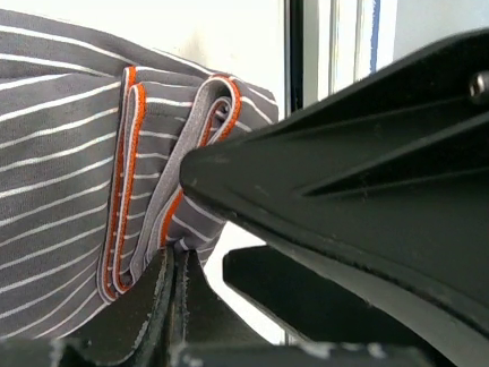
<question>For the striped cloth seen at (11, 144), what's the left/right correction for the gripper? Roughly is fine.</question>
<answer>Left 2 inches</answer>
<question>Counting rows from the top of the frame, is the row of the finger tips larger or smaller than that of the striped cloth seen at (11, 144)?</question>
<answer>Larger</answer>
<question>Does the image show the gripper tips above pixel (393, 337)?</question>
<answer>Yes</answer>
